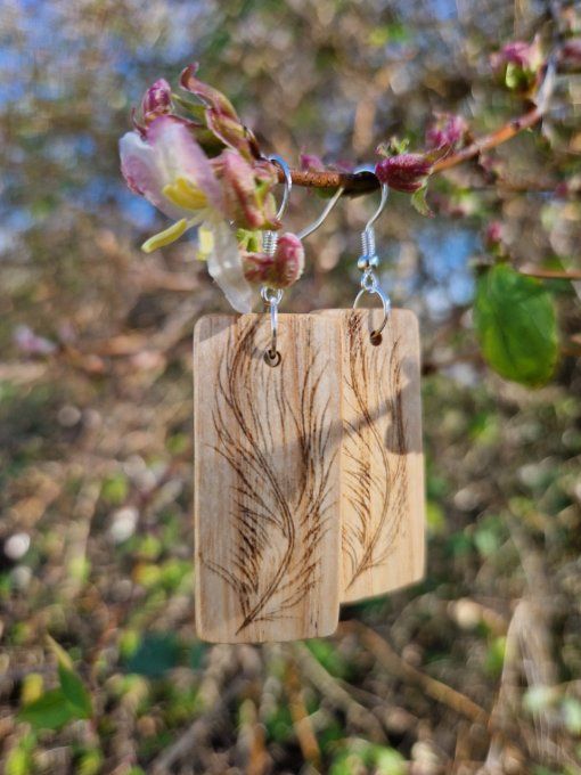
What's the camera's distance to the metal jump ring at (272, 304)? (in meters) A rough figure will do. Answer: 0.13m
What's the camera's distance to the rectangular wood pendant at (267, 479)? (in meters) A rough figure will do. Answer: 0.13m
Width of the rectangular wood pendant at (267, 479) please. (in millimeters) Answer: 19mm
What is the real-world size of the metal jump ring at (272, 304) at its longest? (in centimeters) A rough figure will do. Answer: 1cm
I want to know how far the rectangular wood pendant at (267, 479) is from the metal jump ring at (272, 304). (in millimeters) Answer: 23mm
